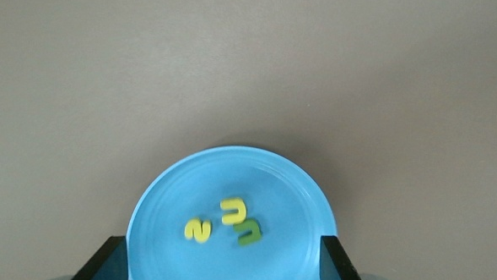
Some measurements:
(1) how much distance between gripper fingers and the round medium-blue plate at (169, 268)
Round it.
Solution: 18 centimetres
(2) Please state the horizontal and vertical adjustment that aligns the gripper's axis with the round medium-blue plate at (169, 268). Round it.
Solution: left by 6 centimetres, then down by 9 centimetres
